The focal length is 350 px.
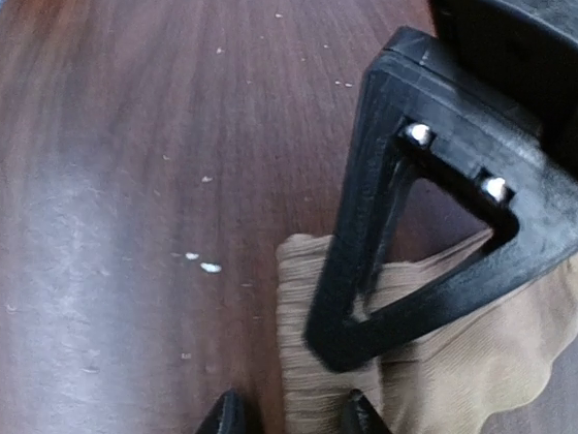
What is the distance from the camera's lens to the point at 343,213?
0.09 m

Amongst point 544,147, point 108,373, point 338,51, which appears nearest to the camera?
point 544,147

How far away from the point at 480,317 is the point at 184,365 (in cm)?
11.6

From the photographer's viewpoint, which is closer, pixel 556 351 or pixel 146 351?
pixel 146 351

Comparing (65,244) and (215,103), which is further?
(215,103)

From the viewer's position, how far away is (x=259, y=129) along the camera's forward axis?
138 mm

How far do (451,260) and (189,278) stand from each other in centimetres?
10.5

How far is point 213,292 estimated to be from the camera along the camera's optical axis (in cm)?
10.8

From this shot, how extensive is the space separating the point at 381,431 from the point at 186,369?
0.196ft

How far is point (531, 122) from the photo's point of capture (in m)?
0.06

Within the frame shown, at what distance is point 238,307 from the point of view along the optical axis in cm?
10.8

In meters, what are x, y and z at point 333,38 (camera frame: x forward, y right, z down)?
(0.176, 0.025, -0.099)

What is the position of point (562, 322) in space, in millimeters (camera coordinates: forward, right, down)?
(141, 145, 56)

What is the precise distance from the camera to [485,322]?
0.13m

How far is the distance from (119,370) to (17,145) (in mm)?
94

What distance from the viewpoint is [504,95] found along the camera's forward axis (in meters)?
0.06

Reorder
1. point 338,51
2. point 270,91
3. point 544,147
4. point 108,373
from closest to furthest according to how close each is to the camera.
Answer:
point 544,147
point 108,373
point 270,91
point 338,51

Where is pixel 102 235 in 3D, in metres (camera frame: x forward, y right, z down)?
(0.105, -0.062, 0.006)

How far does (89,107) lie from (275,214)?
3.43 inches

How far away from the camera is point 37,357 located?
8.3 centimetres

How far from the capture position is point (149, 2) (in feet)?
0.51

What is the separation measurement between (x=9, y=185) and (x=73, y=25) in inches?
3.66

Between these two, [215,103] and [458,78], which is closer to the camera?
[458,78]
